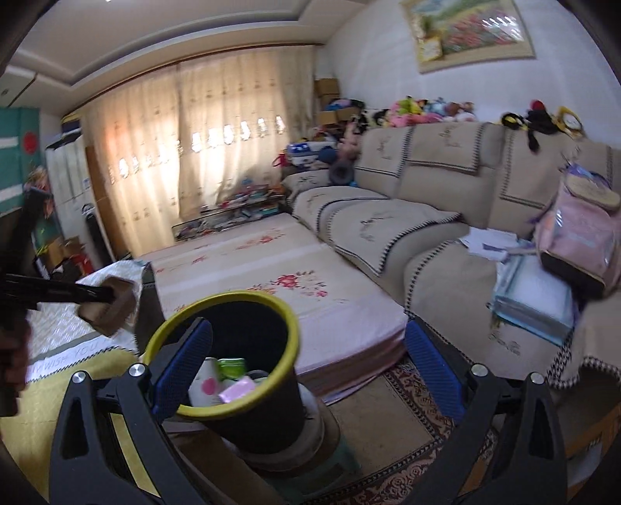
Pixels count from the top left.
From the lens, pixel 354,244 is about 46 inches away.
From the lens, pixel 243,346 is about 16 inches away.
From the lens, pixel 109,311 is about 7 inches away.
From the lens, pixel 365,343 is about 32 inches away.
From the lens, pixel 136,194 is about 88 inches away.
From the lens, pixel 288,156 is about 90 inches away.
